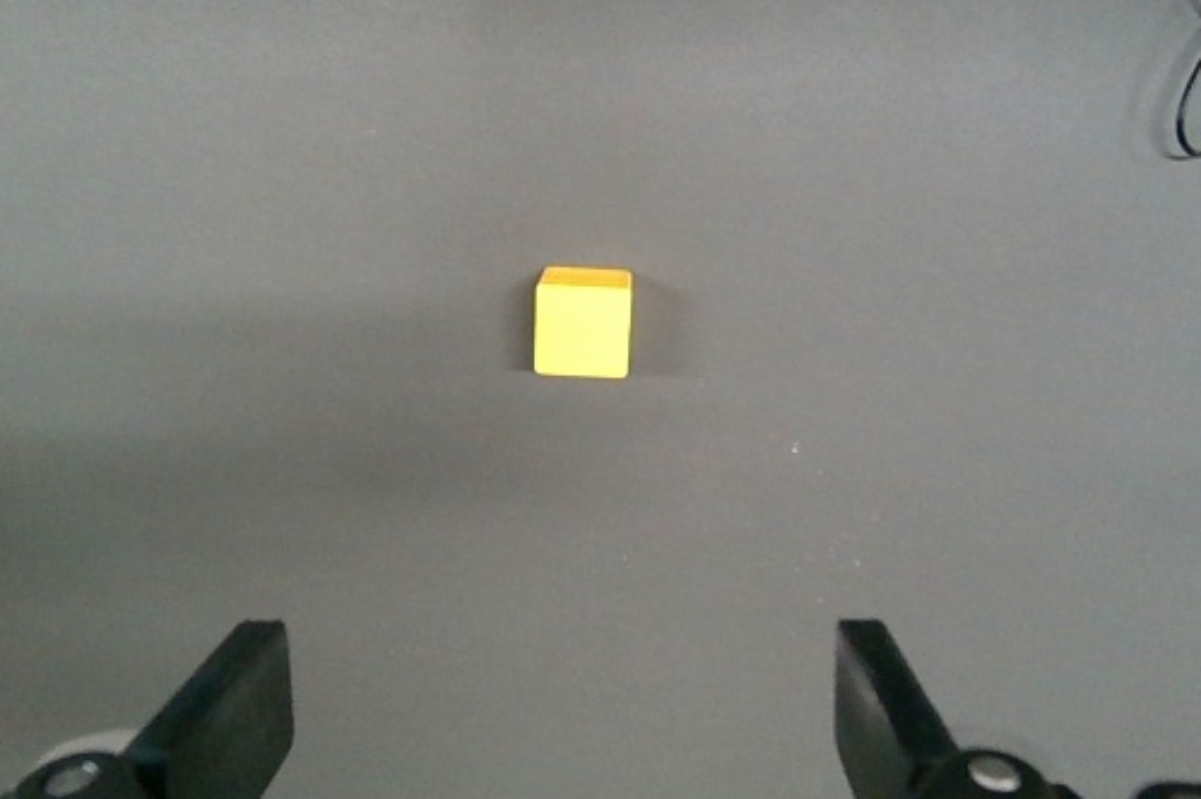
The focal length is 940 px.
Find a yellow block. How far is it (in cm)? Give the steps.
Location: (581, 302)
Edge pixels: (535, 322), (629, 322)
Span in the image = 629 − 535 = 94 px
Actual span ≈ 5.0 cm
Depth = focal length × actual span / span in the image = 940 × 5.0 / 94 = 50.0 cm
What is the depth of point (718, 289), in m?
0.545
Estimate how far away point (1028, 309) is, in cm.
54.5
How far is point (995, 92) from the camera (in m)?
0.516
